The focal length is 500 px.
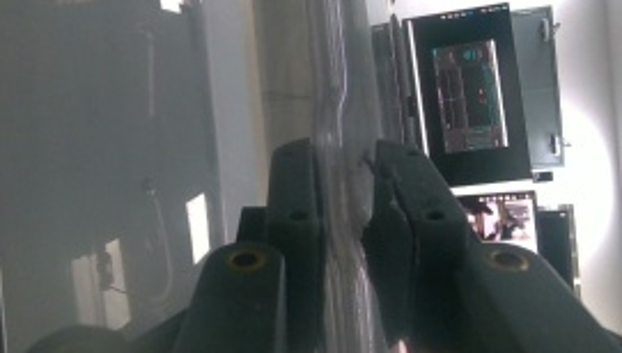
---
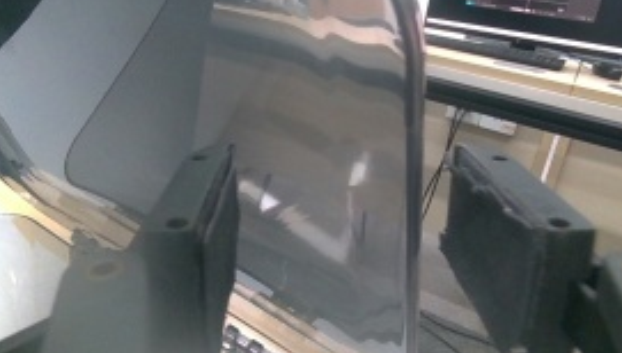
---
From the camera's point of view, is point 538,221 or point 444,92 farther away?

Point 444,92 is the farther one.

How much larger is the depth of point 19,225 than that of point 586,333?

The gap is 19.1 centimetres.

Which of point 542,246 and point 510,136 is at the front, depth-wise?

Point 542,246 is closest.

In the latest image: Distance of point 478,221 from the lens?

Somewhere near 8.5 centimetres.

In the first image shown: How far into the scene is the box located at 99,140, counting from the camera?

About 18.7 centimetres.

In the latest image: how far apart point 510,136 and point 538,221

About 125.6 centimetres.

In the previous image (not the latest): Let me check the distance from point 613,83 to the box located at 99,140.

Close to 447.7 centimetres.

